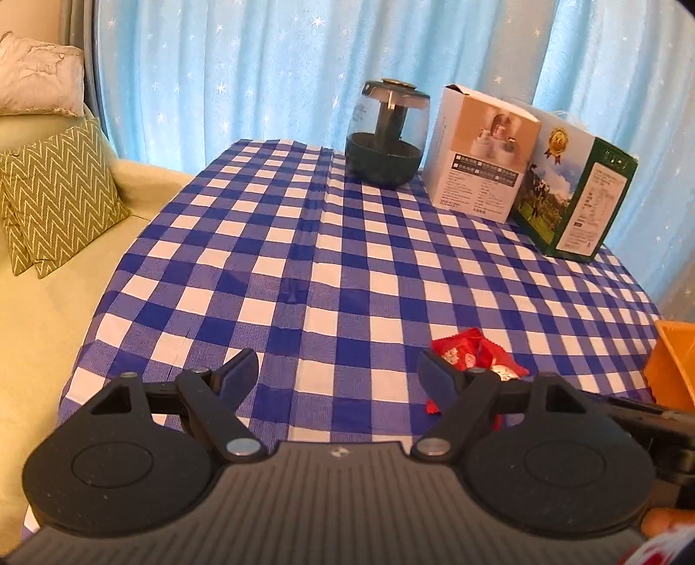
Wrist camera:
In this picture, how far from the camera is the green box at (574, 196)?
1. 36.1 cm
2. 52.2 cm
1.

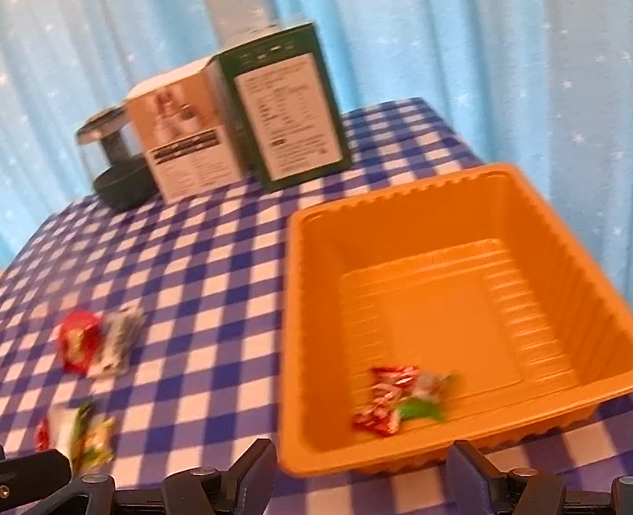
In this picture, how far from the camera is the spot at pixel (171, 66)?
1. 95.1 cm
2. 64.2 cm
1.

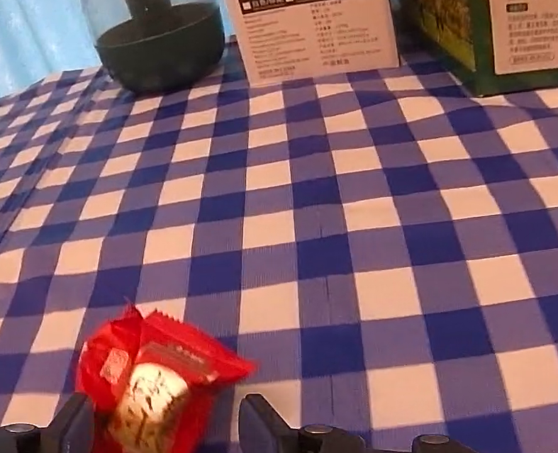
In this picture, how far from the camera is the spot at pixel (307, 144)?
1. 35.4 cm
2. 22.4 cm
1.

